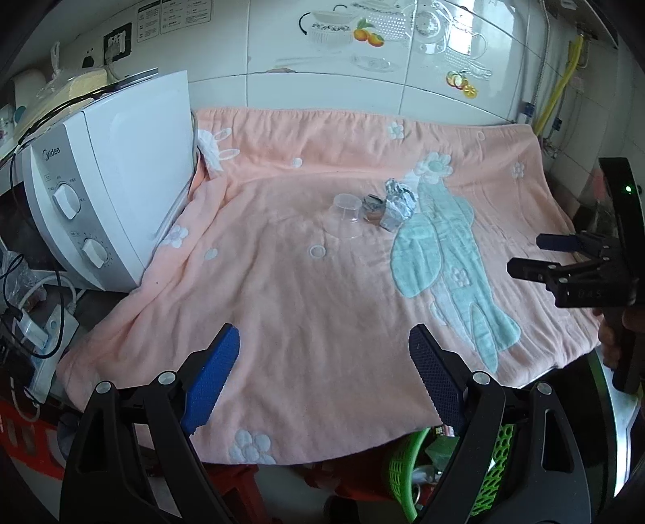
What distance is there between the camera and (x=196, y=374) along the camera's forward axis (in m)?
0.072

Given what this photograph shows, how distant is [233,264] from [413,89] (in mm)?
500

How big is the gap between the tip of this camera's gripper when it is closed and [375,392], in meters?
0.135

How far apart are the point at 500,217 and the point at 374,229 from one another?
0.362m

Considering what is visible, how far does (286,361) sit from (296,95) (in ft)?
1.539

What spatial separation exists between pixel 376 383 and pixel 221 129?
0.503 metres

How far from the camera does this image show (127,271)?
0.225 meters

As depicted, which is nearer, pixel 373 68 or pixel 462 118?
pixel 373 68

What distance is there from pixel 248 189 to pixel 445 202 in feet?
1.366

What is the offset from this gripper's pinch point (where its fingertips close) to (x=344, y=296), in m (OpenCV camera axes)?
(0.024, 0.009, 0.170)

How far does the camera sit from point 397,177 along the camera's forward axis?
53.6 cm

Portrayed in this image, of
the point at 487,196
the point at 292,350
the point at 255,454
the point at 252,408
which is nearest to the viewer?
the point at 255,454

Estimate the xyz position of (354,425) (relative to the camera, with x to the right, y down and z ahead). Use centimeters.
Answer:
(2.6, 14.6, 18.4)

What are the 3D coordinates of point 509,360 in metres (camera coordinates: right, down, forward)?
(0.239, 0.129, 0.237)

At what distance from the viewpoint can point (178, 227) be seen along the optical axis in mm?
315

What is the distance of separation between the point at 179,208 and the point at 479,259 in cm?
51.5

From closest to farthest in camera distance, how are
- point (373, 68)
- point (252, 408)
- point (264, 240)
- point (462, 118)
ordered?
point (252, 408)
point (264, 240)
point (373, 68)
point (462, 118)

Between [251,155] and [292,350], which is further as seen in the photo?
[251,155]

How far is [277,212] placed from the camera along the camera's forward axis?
405mm

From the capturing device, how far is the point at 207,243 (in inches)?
13.27

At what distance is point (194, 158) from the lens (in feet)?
1.294

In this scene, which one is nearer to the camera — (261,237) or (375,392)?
(375,392)

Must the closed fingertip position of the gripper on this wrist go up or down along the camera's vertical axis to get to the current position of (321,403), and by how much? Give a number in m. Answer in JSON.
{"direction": "down", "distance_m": 0.098}

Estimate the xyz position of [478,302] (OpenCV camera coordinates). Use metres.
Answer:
(0.226, 0.062, 0.312)

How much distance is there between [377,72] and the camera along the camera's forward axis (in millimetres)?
393

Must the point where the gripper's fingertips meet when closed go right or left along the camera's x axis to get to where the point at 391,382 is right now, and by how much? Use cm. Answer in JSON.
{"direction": "right", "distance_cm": 6.8}

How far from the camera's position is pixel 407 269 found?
34.5 cm
